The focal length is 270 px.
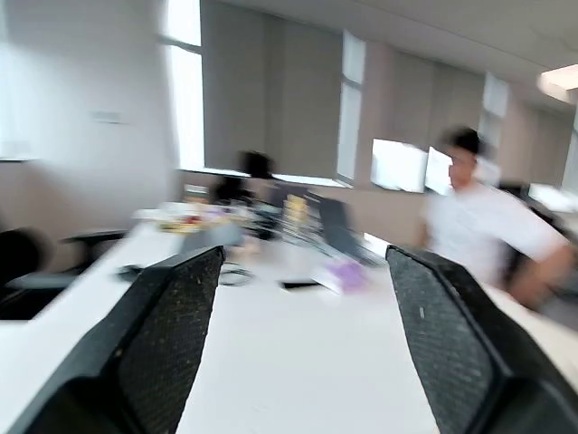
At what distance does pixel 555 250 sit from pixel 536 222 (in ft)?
0.40

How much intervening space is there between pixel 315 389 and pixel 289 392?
0.04 m

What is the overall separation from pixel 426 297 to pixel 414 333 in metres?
0.01

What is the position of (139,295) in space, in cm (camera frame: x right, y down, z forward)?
(-3.4, 1.8, 6.4)

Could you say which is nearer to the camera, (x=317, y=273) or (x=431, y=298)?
(x=431, y=298)

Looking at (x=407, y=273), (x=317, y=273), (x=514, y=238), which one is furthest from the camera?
(x=514, y=238)

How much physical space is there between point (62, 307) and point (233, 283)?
339 mm

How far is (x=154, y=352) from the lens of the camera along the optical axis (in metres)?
0.06

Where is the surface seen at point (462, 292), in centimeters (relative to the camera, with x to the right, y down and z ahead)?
(3.9, 1.7, 6.0)

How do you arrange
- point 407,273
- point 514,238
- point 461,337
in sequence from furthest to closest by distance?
point 514,238 → point 407,273 → point 461,337

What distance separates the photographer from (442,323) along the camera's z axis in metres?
0.06

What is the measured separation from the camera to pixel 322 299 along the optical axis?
2.176 ft

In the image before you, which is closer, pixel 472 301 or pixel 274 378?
pixel 472 301

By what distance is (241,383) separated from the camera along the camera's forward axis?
0.37 metres

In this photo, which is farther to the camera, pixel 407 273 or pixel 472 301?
pixel 407 273

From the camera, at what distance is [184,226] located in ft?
3.76

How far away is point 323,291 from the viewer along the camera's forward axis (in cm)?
71.4

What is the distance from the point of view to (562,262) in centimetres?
94.8

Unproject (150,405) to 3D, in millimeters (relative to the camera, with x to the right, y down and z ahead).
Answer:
(-30, 40, 58)

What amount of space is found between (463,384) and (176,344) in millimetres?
66

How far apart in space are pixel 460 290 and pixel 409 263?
2.0 cm

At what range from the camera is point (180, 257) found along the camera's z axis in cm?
8.2

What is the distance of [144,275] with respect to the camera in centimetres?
7.1
